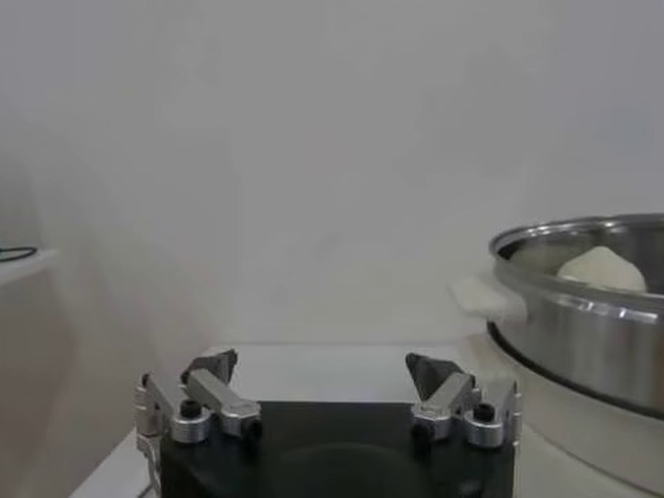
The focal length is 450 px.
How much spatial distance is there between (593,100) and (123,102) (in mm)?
684

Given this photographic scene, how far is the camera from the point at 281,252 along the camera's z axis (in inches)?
28.10

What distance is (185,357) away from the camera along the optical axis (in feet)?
2.604

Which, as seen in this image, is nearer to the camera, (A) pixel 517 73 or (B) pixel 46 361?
(A) pixel 517 73

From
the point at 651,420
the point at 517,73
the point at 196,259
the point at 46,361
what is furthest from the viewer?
the point at 46,361

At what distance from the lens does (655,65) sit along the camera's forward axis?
1.887 ft

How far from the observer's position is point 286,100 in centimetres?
65.7

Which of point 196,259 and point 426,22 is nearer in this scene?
point 426,22

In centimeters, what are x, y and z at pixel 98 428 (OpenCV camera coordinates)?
(-47.5, 36.3, 86.9)

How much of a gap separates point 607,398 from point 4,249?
791 millimetres

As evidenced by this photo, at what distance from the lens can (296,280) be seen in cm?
72.2

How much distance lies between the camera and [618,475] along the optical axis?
11.48 inches

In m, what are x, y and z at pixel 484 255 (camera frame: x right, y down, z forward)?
(0.223, 0.009, 0.665)

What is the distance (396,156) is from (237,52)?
281mm

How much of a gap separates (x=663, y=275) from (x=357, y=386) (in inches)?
14.44

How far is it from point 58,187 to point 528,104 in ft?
2.491

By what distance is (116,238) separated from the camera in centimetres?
75.6

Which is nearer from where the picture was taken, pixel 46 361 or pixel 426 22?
pixel 426 22

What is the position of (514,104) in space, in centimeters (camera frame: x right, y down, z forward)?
(24.5, -19.4, 61.2)

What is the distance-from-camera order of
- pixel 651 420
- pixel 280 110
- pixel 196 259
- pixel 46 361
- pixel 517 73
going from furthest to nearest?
pixel 46 361
pixel 196 259
pixel 280 110
pixel 517 73
pixel 651 420

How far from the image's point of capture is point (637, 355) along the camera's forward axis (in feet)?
0.870

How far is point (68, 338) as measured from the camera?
825 millimetres

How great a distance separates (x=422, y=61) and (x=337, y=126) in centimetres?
14.5
